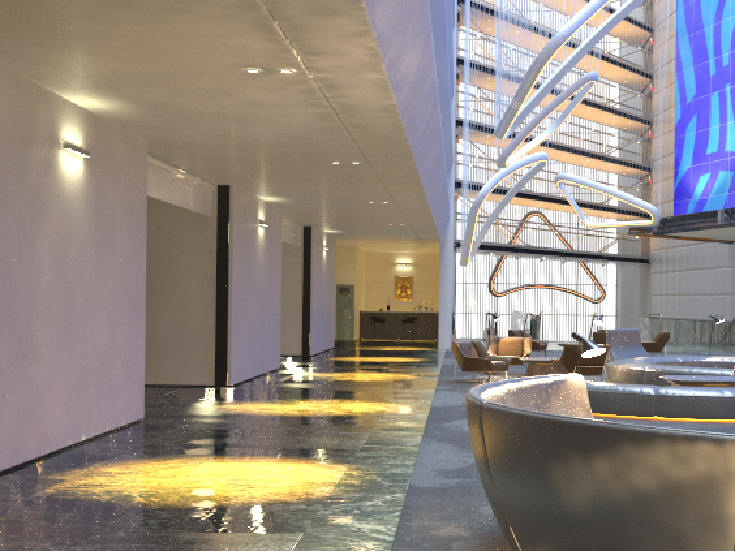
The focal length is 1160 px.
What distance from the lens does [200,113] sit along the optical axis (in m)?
12.4

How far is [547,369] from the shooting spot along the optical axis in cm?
2211

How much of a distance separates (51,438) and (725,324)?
44010 millimetres

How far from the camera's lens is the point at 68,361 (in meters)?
11.8

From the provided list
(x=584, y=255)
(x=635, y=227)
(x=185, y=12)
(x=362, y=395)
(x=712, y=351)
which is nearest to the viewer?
(x=185, y=12)

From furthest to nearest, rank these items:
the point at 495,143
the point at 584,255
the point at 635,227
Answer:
the point at 584,255
the point at 495,143
the point at 635,227

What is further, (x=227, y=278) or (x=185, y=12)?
(x=227, y=278)

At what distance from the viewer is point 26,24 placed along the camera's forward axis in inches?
336

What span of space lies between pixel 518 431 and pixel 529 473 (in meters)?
0.21

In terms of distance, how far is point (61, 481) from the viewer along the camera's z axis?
9709mm

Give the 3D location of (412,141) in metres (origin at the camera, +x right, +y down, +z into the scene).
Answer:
(0.57, -1.69, 14.60)

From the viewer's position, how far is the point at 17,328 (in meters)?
10.5

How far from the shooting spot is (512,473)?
5702 millimetres

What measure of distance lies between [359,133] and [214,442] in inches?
155

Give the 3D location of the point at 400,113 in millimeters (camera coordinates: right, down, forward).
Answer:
(355, -1696, 12189)

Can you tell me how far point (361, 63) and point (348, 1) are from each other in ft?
6.40

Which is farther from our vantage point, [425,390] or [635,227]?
[635,227]

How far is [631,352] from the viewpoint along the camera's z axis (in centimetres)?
2296

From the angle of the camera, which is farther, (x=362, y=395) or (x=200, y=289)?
(x=200, y=289)

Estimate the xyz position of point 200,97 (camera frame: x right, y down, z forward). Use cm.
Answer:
(-160, -172, 1139)

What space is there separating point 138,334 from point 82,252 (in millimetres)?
2299

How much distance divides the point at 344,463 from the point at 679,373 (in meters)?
10.1

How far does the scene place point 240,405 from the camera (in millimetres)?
16506
